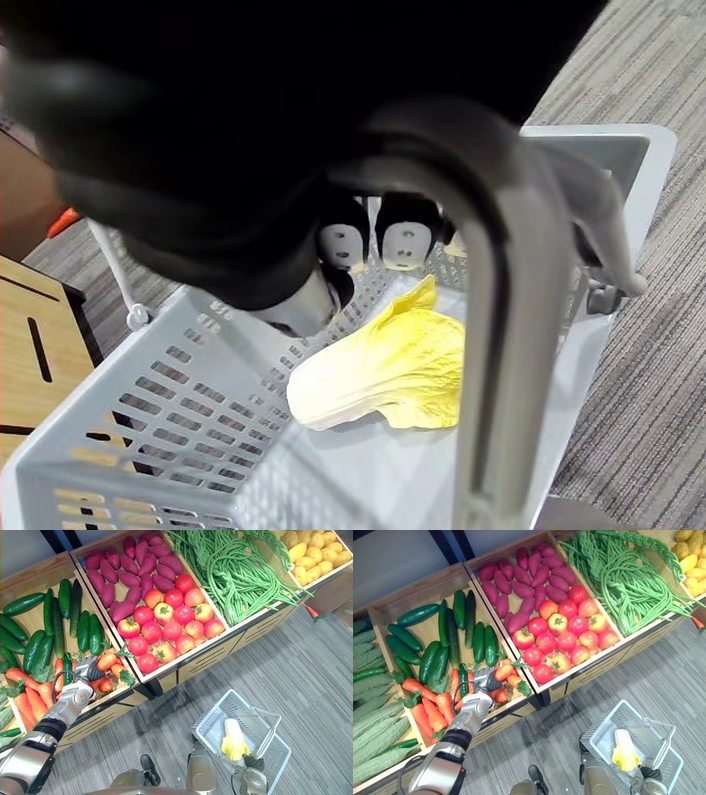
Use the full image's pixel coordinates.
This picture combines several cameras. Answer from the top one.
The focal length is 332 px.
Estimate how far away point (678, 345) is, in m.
0.506
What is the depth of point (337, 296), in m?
0.102
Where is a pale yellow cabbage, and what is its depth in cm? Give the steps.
Location: (385, 377)
Edges: (354, 331), (416, 428)
Size in pixels = sqrt((416 - 354)^2 + (428 - 331)^2) = 115 px
Physical size ≈ 10.2 cm
Distance from the camera = focal length * physical size / size in pixels = 332 * 10.2 / 115 = 29.4 cm
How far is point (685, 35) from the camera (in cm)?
82.2
